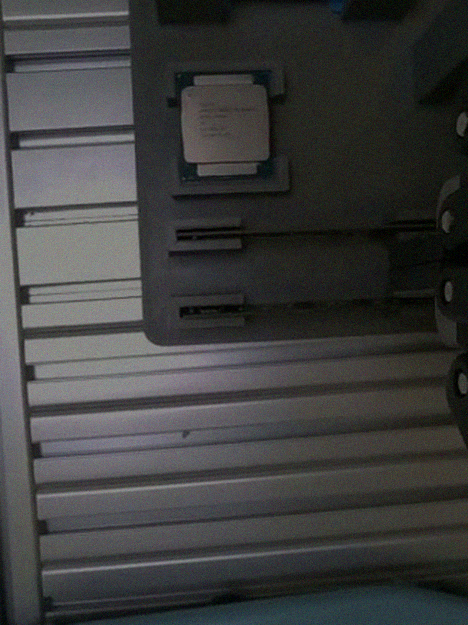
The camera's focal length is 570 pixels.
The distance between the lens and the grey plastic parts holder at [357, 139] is twenty-nine centimetres.
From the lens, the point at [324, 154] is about twenty-eight centimetres away.
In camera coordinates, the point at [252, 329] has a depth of twenty-nine centimetres.
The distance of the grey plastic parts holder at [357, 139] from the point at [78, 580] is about twenty-seven centimetres.
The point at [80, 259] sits twenty-nine centimetres from the camera.
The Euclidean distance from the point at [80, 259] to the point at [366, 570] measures twenty-two centimetres.
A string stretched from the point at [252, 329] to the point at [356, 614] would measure fourteen centimetres.
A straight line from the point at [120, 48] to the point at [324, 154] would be twelve centimetres long.
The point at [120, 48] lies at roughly twenty-nine centimetres from the camera.
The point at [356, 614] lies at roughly twenty-five centimetres from the camera.
